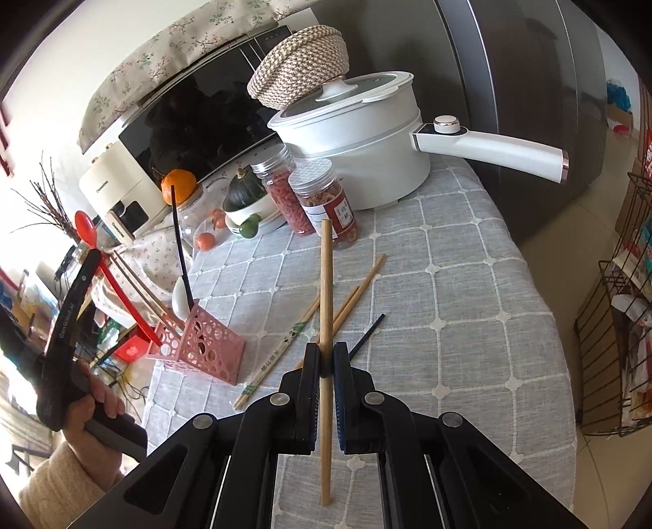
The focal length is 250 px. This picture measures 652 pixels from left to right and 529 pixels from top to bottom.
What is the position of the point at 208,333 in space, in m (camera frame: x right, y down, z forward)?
(-0.139, 0.056, 0.265)

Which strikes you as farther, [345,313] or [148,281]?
[148,281]

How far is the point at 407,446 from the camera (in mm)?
56

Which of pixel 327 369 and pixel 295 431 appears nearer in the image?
pixel 295 431

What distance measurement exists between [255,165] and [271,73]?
0.463ft

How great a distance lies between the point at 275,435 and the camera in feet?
0.219

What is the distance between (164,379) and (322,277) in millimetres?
386

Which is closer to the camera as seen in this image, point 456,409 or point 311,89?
point 456,409

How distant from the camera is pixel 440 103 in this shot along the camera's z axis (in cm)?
36.8

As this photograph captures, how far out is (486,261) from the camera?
0.807 feet

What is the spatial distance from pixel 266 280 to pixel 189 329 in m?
0.160

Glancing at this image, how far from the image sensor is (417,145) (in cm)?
28.6

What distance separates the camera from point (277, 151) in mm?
301

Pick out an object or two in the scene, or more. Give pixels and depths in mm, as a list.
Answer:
- grey checked tablecloth (448,285): 255 mm
- single bamboo chopstick (326,285): 133 mm
- pink perforated utensil holder (203,346): 256 mm

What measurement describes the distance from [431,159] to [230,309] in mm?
436

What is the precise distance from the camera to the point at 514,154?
0.195m

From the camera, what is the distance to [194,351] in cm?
24.0

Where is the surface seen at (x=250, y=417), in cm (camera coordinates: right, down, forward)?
(-2.4, 4.1, 6.9)
